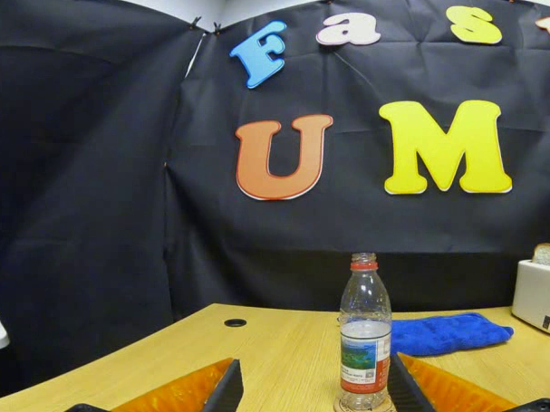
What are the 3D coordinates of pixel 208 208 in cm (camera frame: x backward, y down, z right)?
(-79.5, 0.5, -18.5)

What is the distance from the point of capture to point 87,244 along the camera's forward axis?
0.648 meters

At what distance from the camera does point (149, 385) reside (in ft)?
0.988

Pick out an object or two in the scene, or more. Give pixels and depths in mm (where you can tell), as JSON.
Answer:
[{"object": "folded blue towel", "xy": [448, 332], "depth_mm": 387}, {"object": "clear water bottle", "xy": [365, 336]}]

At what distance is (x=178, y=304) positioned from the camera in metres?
0.785

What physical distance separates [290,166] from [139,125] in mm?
509

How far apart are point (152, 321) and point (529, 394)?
87.9 cm

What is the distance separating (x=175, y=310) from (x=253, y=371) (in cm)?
50.9

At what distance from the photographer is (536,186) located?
502mm

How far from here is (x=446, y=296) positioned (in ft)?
1.852

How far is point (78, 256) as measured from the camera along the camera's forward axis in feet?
2.043

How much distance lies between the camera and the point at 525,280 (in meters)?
0.421

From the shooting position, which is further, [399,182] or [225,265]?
[225,265]

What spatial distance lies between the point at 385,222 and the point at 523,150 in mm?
443

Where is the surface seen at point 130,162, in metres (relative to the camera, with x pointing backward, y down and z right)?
(-0.782, -0.158, -0.434)

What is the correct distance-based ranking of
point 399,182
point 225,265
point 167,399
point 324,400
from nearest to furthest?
1. point 167,399
2. point 324,400
3. point 399,182
4. point 225,265

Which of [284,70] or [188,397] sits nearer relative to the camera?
[188,397]

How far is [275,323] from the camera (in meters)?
0.575
